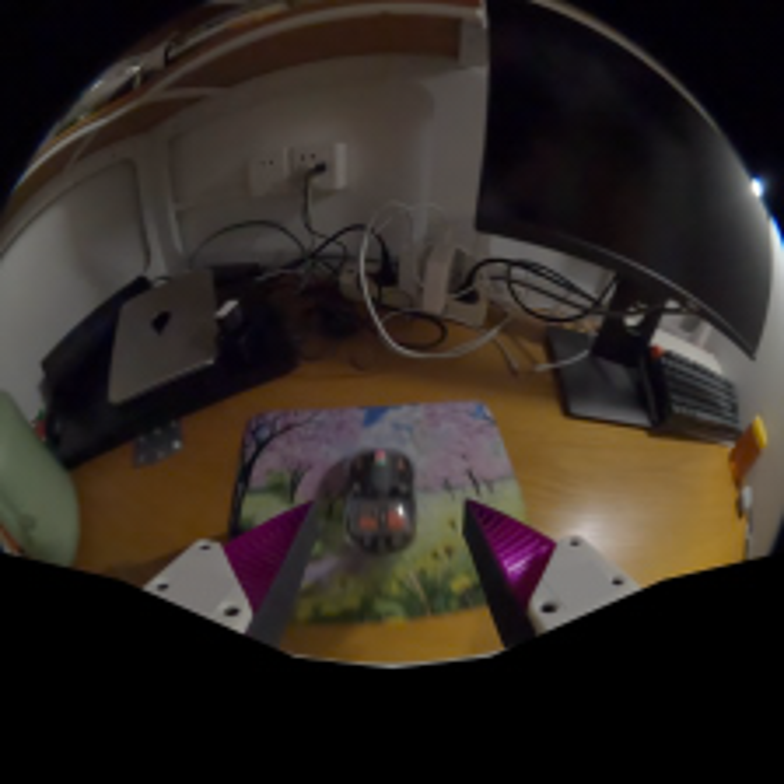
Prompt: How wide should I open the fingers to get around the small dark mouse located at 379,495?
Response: approximately 1.8 in

